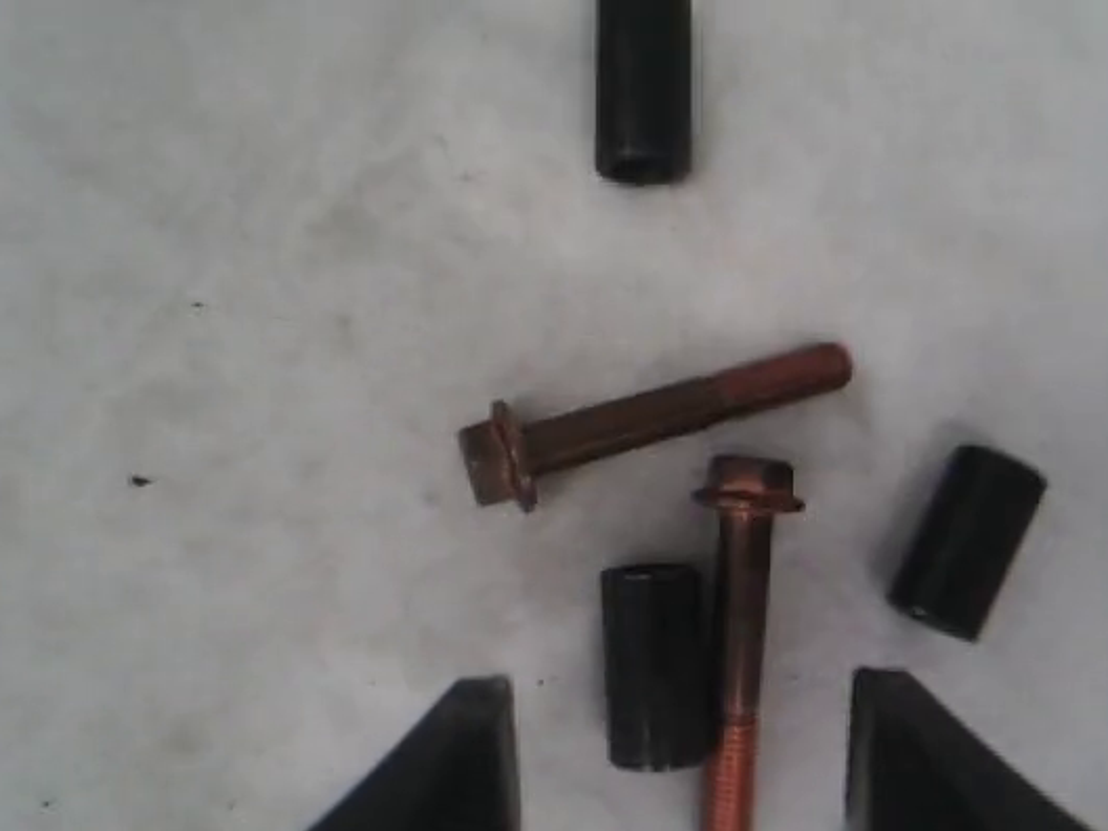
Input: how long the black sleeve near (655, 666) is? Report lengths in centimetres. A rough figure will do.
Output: 4cm
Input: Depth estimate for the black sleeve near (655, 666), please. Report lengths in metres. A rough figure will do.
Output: 0.19m
